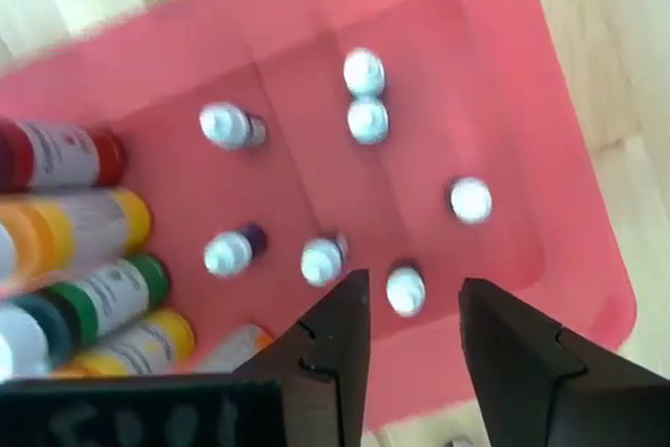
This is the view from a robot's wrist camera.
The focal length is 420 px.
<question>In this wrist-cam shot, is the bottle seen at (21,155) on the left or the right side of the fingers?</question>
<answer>Left, as far as I can tell.</answer>
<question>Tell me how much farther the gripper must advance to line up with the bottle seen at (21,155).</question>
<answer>The bottle seen at (21,155) is 6.5 centimeters ahead.</answer>
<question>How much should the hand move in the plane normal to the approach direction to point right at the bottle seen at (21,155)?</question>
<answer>It's 15.2 centimeters left and 2.2 centimeters up in the gripper's frame.</answer>
